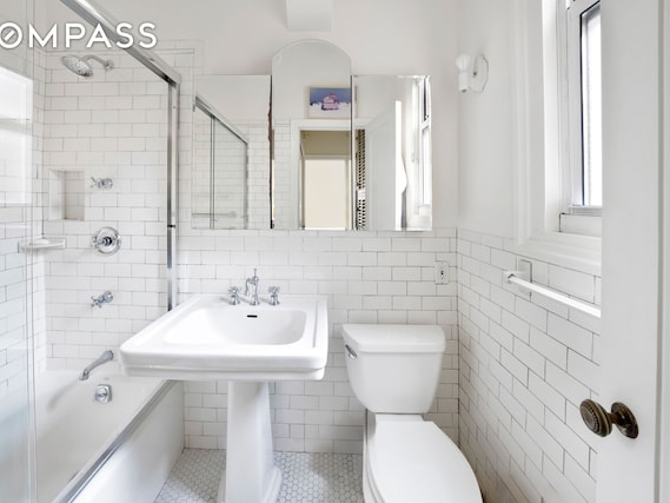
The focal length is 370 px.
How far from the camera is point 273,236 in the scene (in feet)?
6.03

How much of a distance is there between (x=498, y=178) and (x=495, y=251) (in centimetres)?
27

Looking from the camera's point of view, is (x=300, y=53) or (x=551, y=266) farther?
(x=300, y=53)

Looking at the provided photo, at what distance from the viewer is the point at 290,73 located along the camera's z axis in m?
1.77

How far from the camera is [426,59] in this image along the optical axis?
1.81m

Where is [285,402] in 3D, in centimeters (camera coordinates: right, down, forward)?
(-26, 77, 189)

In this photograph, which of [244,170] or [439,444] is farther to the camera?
[244,170]

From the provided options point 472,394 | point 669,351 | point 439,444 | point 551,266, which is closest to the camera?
point 669,351

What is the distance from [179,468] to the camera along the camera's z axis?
1770 mm

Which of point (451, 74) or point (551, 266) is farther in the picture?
point (451, 74)

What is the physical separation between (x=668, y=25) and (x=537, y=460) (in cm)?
115

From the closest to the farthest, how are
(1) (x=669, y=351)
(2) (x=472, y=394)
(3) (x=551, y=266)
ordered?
(1) (x=669, y=351) < (3) (x=551, y=266) < (2) (x=472, y=394)

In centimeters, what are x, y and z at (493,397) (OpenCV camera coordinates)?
(62, 57, 147)

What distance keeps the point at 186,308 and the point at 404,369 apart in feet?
3.24

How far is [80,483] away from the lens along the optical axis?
3.79ft

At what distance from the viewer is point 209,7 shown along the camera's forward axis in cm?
180

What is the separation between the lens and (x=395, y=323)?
1853 mm

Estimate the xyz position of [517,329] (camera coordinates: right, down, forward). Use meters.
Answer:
(0.61, 0.26, 1.27)

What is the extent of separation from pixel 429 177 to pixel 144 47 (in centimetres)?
141

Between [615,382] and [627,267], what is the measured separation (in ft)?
0.59

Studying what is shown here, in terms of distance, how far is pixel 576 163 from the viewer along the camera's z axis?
108cm

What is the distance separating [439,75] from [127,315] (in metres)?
1.95

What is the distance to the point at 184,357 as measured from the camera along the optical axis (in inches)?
44.9
